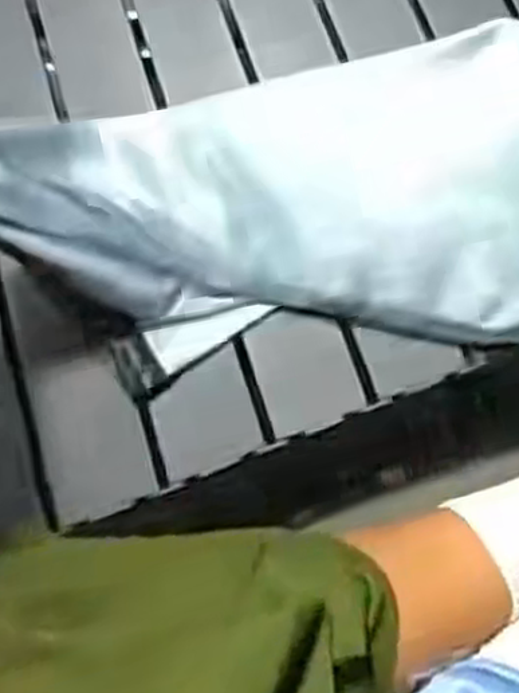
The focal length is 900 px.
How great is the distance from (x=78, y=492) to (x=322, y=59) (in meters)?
0.285

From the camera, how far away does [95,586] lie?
1.342ft

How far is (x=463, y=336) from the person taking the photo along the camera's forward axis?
1.620 feet

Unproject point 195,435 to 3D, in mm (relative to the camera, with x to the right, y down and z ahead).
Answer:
(-32, 44, 514)

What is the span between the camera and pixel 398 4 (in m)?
0.550

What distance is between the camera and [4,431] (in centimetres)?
53.1

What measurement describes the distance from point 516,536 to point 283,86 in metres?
0.296

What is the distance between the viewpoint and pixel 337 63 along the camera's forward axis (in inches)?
21.60

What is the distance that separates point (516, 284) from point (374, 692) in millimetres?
204

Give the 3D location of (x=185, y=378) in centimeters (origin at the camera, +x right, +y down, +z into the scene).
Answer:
(-3.8, 1.4, 51.4)

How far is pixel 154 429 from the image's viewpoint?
1.690ft

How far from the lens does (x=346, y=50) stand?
0.550 meters

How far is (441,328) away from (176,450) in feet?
0.512

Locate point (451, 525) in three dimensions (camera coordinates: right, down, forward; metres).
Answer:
(0.107, 0.095, 0.513)

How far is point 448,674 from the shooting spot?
48.0 centimetres

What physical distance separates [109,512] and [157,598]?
0.359 ft

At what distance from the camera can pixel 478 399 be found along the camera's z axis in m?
0.585

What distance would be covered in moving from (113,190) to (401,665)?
283 mm
